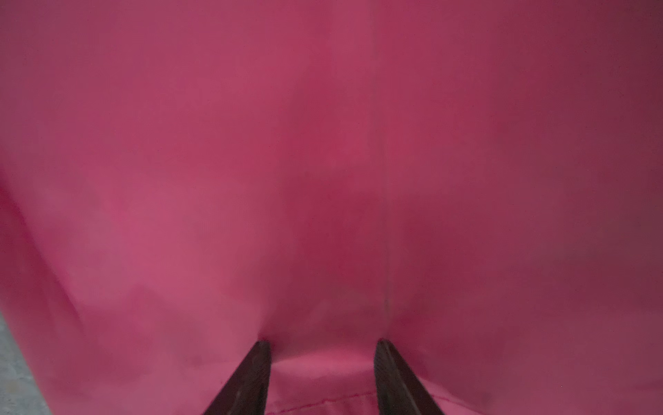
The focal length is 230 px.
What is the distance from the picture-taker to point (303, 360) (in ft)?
0.30

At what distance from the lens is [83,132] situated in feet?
0.24

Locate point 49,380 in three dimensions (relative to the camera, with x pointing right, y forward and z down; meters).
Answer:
(-0.106, 0.090, 0.059)

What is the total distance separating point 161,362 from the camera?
3.66 inches

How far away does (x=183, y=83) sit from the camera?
6.9 cm

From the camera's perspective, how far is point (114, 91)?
69 millimetres

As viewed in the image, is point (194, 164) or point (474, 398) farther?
point (474, 398)

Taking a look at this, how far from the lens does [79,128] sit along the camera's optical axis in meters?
0.07

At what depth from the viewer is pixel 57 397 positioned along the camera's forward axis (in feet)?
0.30

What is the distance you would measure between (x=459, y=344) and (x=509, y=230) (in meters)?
0.04

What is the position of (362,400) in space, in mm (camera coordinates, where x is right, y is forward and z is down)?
(16, 94, 70)

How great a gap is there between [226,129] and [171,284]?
0.181ft

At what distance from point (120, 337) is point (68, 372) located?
0.02m

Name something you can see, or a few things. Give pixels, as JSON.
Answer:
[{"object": "folded pink raincoat", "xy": [323, 144]}]

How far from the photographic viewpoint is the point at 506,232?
0.259ft

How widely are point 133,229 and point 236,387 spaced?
0.06m
